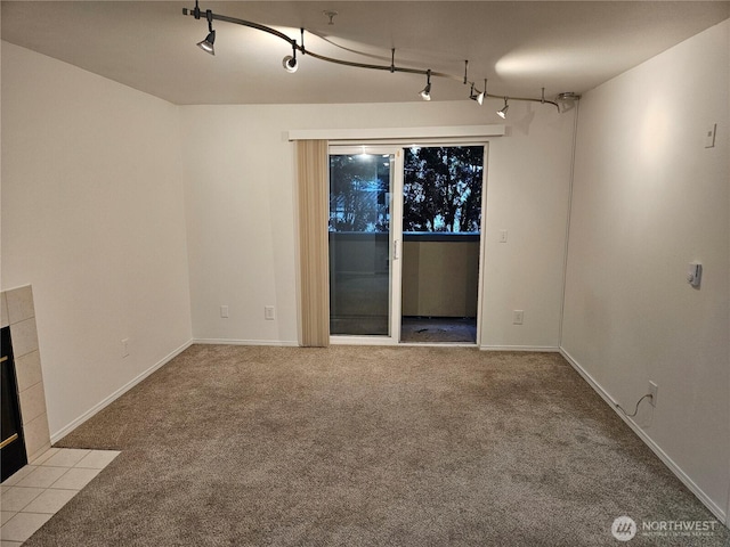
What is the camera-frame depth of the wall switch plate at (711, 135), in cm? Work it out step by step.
Edges: (713, 123), (710, 148)
Actual size across the line of sight ≈ 12.0 cm
Size in pixels = sqrt((713 - 710)^2 + (148 - 123)^2) = 25 px
Focal length ≈ 450 px
Distance from the camera = focal length * actual size / size in pixels = 450 * 12.0 / 25 = 216.0 cm
